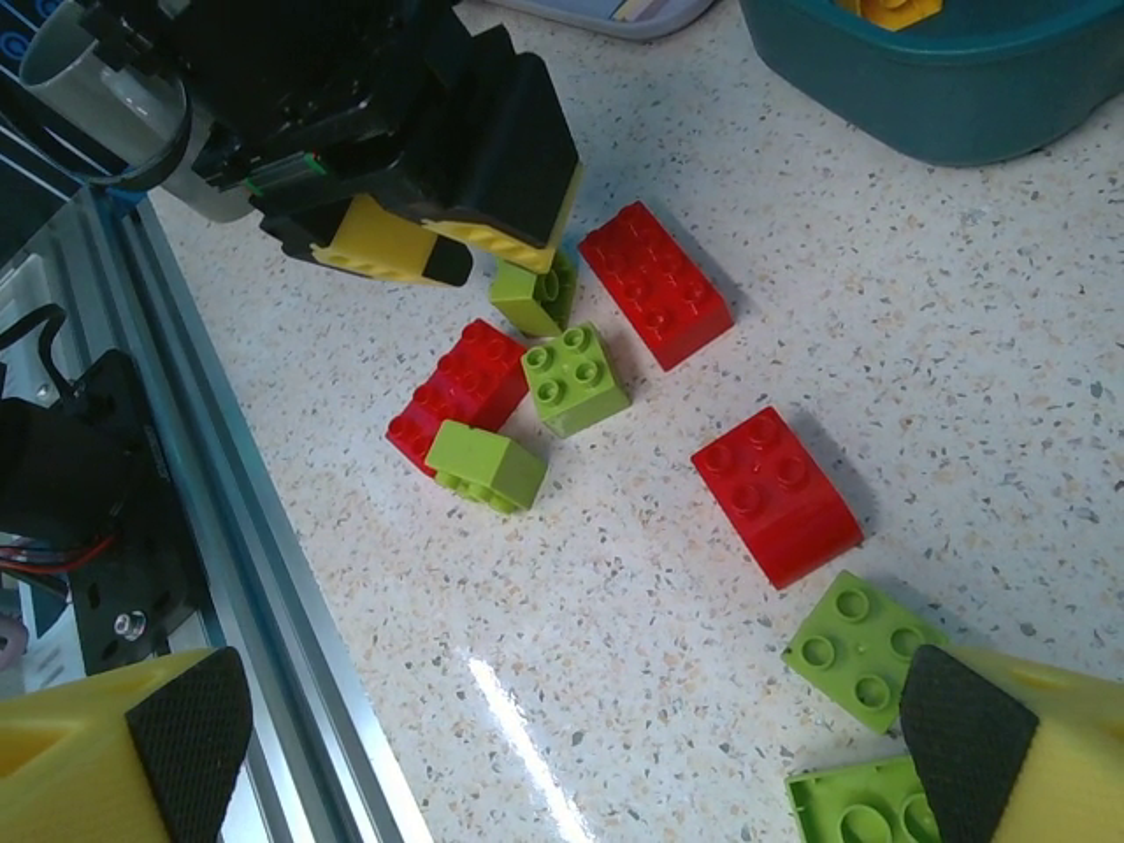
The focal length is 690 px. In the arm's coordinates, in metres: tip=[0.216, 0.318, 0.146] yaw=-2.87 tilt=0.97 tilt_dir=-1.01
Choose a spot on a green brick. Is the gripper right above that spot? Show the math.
Green brick: pixel (856, 641)
Spot straight below the gripper: (753, 722)
Offset right in the image ≈ 0.033 m
Offset up in the image ≈ 0.019 m
Image right, in the arm's axes = (cos(yaw), sin(yaw)) = (cos(-2.87), sin(-2.87)) = (-0.963, -0.268)
Image up, in the arm's axes = (-sin(yaw), cos(yaw)) = (0.268, -0.963)
Move = offset right × image right + offset up × image up = 0.033 × (-0.963, -0.268) + 0.019 × (0.268, -0.963) = (-0.027, -0.027) m
Goal = tip + move = (0.216, 0.318) + (-0.027, -0.027) = (0.189, 0.291) m
Length of the move = √((-0.027)² + (-0.027)²) = 0.038 m
Lined up (within 0.02 m)? 0.038 ≥ 0.02, so no
